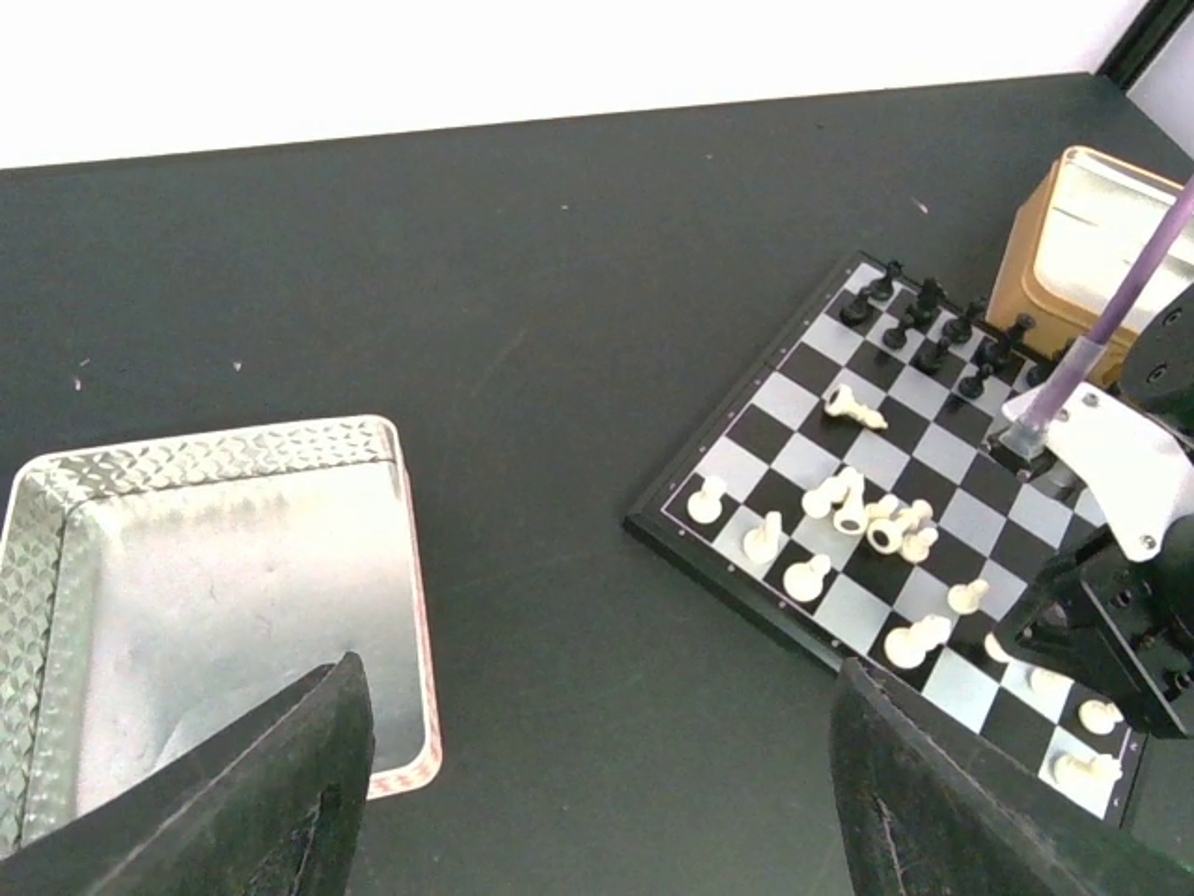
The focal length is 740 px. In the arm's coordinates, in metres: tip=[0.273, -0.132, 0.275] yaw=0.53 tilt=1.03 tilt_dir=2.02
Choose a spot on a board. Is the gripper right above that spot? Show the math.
Board: pixel (769, 439)
Spot straight below the gripper: (527, 855)
Offset right in the image ≈ 0.127 m
Offset up in the image ≈ 0.214 m
Image right, in the arm's axes = (cos(yaw), sin(yaw)) = (cos(0.53), sin(0.53)) = (0.863, 0.506)
Image up, in the arm's axes = (-sin(yaw), cos(yaw)) = (-0.506, 0.863)
Move = offset right × image right + offset up × image up = 0.127 × (0.863, 0.506) + 0.214 × (-0.506, 0.863) = (0.001, 0.249) m
Target = tip + move = (0.273, -0.132) + (0.001, 0.249) = (0.274, 0.117) m
Length of the move = √(0.001² + 0.249²) = 0.249 m
Lined up (within 0.02 m)? 0.249 ≥ 0.02, so no
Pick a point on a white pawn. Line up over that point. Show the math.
White pawn: pixel (706, 503)
Spot straight below the gripper: (527, 855)
Offset right in the image ≈ 0.083 m
Offset up in the image ≈ 0.165 m
Image right, in the arm's axes = (cos(yaw), sin(yaw)) = (cos(0.53), sin(0.53)) = (0.863, 0.506)
Image up, in the arm's axes = (-sin(yaw), cos(yaw)) = (-0.506, 0.863)
Move = offset right × image right + offset up × image up = 0.083 × (0.863, 0.506) + 0.165 × (-0.506, 0.863) = (-0.012, 0.184) m
Target = tip + move = (0.273, -0.132) + (-0.012, 0.184) = (0.261, 0.052) m
Length of the move = √((-0.012)² + 0.184²) = 0.184 m
Lined up to begin with (within 0.02 m)? 0.184 ≥ 0.02, so no
